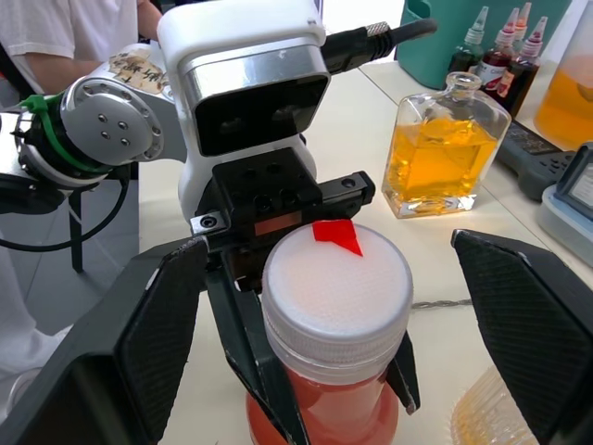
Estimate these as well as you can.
Query: Distance of the spot at pixel column 142, row 182 from the lens?
Result: Measured from the camera, the spot at pixel column 142, row 182 is 41.3 cm away.
Query: Distance of the spot at pixel column 230, row 240 from the lens?
Result: Measured from the camera, the spot at pixel column 230, row 240 is 13.2 cm away.
Query: Distance of the spot at pixel column 275, row 417 from the lens?
Result: Measured from the camera, the spot at pixel column 275, row 417 is 10.6 cm away.
Query: Distance of the spot at pixel column 208, row 286 from the lens?
Result: Measured from the camera, the spot at pixel column 208, row 286 is 13.8 cm away.
Query: Distance of the spot at pixel column 359, row 324 from the lens?
Result: Measured from the camera, the spot at pixel column 359, row 324 is 8.8 cm away.
